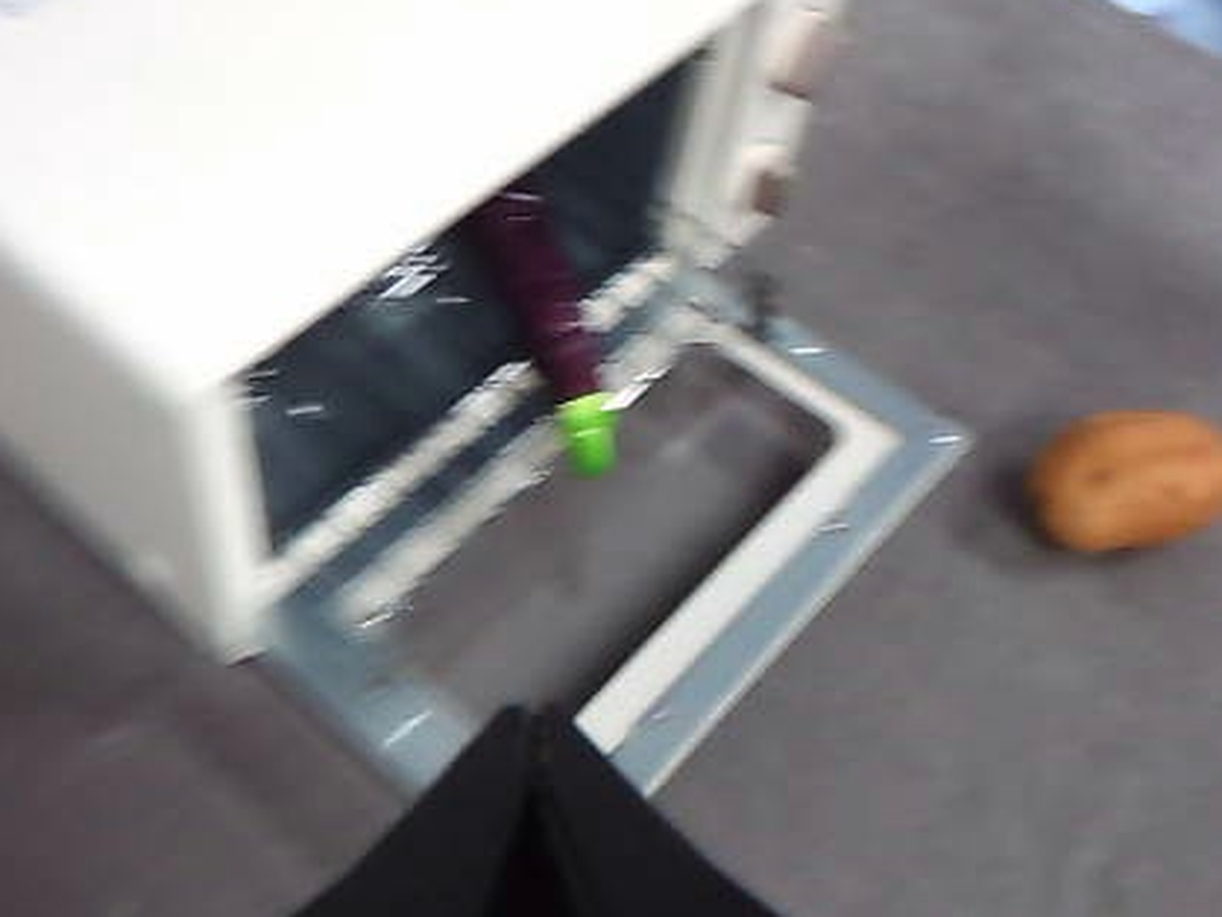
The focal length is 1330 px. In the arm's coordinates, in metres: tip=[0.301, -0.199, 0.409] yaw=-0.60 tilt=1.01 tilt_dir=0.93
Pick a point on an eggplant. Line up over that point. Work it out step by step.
Eggplant: at (537, 312)
Where the gripper would land: below the image
Gap right in the image ≈ 0.018 m
Gap up in the image ≈ 0.333 m
Image right, in the arm's axes = (cos(yaw), sin(yaw)) = (cos(-0.60), sin(-0.60)) = (0.825, -0.565)
Image up, in the arm's axes = (-sin(yaw), cos(yaw)) = (0.565, 0.825)
Move = gap right × image right + gap up × image up = 0.018 × (0.825, -0.565) + 0.333 × (0.565, 0.825) = (0.203, 0.265) m
Target = tip + move = (0.301, -0.199) + (0.203, 0.265) = (0.504, 0.066) m
Distance to move = √(0.203² + 0.265²) = 0.334 m
Lined up to begin with (within 0.02 m)? 0.334 ≥ 0.02, so no
